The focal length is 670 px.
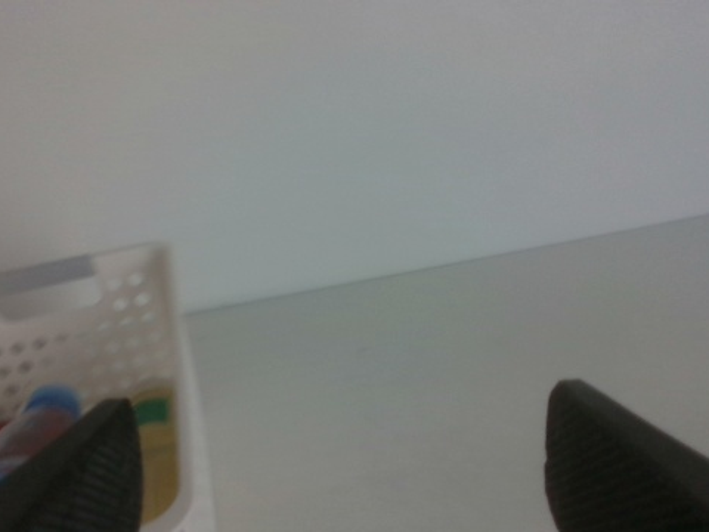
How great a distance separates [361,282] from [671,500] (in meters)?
0.611

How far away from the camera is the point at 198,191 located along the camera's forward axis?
0.604m

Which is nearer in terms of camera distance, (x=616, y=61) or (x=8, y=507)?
(x=8, y=507)

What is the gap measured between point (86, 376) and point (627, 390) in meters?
0.397

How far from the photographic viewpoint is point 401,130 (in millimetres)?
615

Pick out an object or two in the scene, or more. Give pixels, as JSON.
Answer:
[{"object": "yellow bottle", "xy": [158, 452]}]

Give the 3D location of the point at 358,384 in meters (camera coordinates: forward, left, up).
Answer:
(0.537, -0.003, -0.096)

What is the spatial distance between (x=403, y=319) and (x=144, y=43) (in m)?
0.325

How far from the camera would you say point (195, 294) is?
0.657 metres

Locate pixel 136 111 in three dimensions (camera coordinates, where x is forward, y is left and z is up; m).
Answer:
(0.552, 0.181, 0.129)

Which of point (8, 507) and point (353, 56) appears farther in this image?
point (353, 56)

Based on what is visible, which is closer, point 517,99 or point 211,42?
point 211,42

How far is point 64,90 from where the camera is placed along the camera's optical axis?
0.527 meters

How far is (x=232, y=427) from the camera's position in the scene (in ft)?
1.644

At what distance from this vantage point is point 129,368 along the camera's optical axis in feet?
1.645

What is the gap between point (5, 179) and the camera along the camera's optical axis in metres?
0.555

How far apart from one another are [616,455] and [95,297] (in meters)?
0.445

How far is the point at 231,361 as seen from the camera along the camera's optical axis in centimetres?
58.6
